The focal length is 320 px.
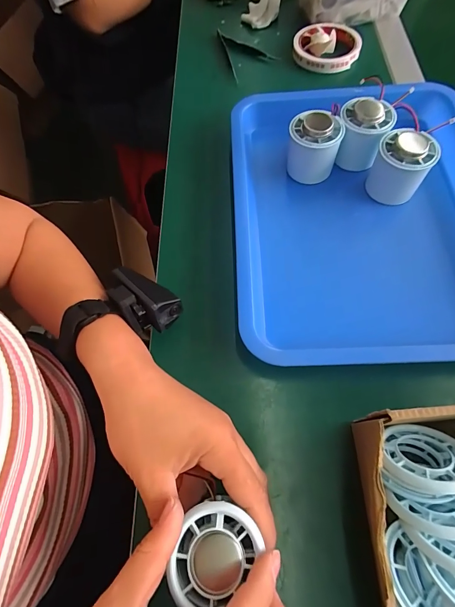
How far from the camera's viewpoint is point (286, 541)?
0.239 meters

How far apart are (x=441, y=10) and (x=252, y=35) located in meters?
1.247

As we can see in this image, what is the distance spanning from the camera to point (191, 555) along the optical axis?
18.9cm

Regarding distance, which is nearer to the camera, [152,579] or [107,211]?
[152,579]

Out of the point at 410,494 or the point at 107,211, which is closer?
the point at 410,494

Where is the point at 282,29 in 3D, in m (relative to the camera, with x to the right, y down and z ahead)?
(0.086, -0.430, 0.509)

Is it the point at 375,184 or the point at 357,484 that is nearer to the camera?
the point at 357,484

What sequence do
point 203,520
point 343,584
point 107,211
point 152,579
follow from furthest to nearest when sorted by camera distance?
point 107,211
point 343,584
point 203,520
point 152,579

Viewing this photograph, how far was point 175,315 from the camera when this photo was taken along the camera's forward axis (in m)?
0.278

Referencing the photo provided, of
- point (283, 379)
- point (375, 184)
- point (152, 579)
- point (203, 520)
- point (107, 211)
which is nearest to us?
point (152, 579)

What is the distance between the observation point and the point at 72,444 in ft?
0.977

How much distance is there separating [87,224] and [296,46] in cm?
61.7

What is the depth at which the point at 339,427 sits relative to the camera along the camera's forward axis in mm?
265

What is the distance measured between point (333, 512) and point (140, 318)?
209mm

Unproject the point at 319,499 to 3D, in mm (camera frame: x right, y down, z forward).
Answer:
(69, 148, 245)

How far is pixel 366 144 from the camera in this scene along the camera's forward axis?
1.120 feet

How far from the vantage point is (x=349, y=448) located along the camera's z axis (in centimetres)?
25.6

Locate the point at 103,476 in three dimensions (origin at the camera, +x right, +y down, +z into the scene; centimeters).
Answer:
(-18.7, 26.0, 48.8)

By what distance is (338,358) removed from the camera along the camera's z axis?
258 mm

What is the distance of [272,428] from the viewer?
26.8cm

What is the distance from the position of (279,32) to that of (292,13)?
48mm

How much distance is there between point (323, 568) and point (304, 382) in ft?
0.430

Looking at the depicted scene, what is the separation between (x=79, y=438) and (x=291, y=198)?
34.7 cm
